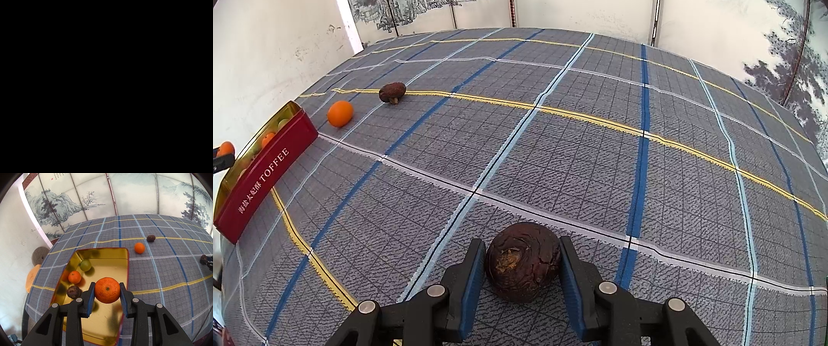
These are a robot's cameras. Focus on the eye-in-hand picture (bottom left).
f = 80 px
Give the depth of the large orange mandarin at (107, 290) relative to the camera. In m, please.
~0.091 metres
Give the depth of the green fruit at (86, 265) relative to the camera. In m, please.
~0.239 metres
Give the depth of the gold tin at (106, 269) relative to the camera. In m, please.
~0.248 metres
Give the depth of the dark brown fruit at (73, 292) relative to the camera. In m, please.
~0.193 metres
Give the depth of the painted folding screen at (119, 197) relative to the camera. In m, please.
~0.630 metres
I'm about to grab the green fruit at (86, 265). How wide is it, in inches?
~1.4 inches
